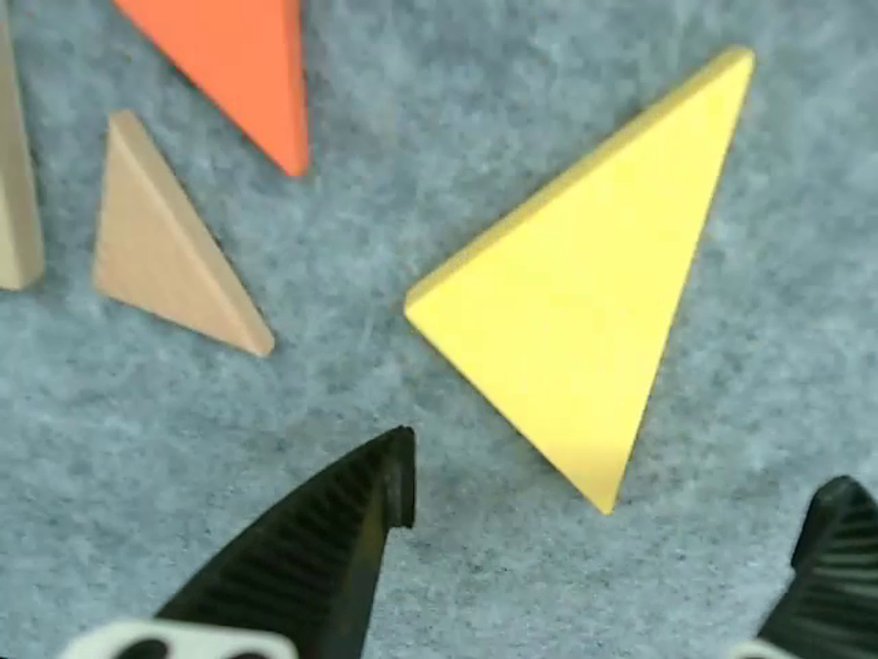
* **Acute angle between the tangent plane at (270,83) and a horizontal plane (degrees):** 2°
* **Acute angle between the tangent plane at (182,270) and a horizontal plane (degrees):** 2°
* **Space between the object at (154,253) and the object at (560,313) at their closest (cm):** 3.1 centimetres
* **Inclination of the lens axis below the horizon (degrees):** 56°
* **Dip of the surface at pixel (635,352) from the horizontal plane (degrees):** 5°
